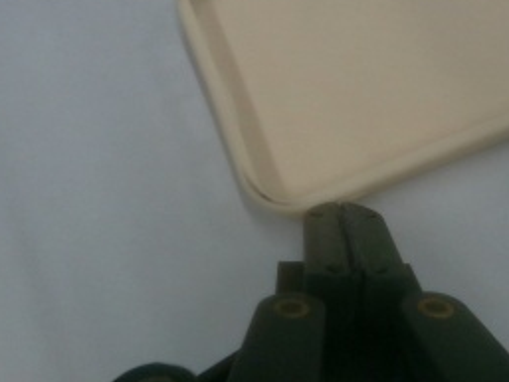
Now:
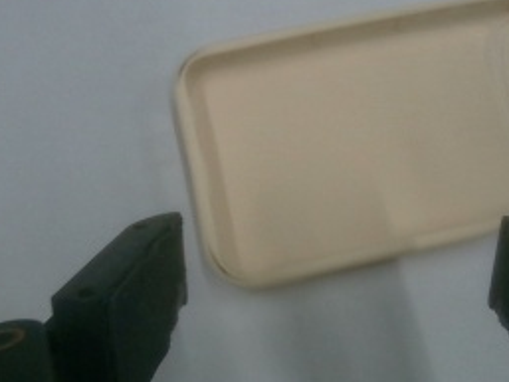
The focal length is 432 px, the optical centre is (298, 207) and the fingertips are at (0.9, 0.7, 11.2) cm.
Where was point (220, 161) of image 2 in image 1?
[244, 80]
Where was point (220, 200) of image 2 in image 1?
[251, 123]
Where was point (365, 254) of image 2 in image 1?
[431, 151]
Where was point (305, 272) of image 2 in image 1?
[362, 183]
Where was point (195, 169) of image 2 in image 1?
[217, 95]
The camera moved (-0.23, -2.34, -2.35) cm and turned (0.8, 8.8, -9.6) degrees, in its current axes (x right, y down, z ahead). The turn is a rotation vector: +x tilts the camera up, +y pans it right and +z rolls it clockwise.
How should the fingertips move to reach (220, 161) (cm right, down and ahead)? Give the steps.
In image 1: (244, 80)
Lens distortion: small
Without the rotation = (244, 80) rotated by (-0.8, -8.8, 9.6) degrees = (198, 70)
Parallax in y = 70 - 161 = -91 px
Pixels from centre = 70 - 207 = -137 px
Depth = (focal length × move down - pixels from centre × move ahead) / parallax = (432 × (-2.34) - (-137) × (-2.35)) / (-91) = (-1010.88 - 321.95) / (-91) = -1332.83 / (-91) = 14.6 cm
Right of the camera = (x - centre x) × depth / focal length = (220 - 298) × 14.6 / 432 = -2.6 cm
Down from the camera = (y - centre y) × depth / focal length = (161 - 207) × 14.6 / 432 = -1.6 cm
From the fingertips = (right, down, depth) - fingertips = (-2.6, -1.6, 14.6) - (0.9, 0.7, 11.2) = (-3.5, -2.3, 3.4) cm
Between the fingers? no
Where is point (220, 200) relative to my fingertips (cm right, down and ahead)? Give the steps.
In image 1: (251, 123)
Lens distortion: small
Without the rotation = (251, 123) rotated by (-0.8, -8.8, 9.6) degrees = (197, 115)
Parallax in y = 115 - 200 = -85 px
Pixels from centre = 115 - 207 = -92 px
Depth = (focal length × move down - pixels from centre × move ahead) / parallax = (432 × (-2.34) - (-92) × (-2.35)) / (-85) = (-1010.88 - 216.2) / (-85) = -1227.08 / (-85) = 14.4 cm
Right of the camera = (x - centre x) × depth / focal length = (220 - 298) × 14.4 / 432 = -2.6 cm
Down from the camera = (y - centre y) × depth / focal length = (200 - 207) × 14.4 / 432 = -0.2 cm
From the fingertips = (right, down, depth) - fingertips = (-2.6, -0.2, 14.4) - (0.9, 0.7, 11.2) = (-3.5, -0.9, 3.2) cm
Between the fingers? no
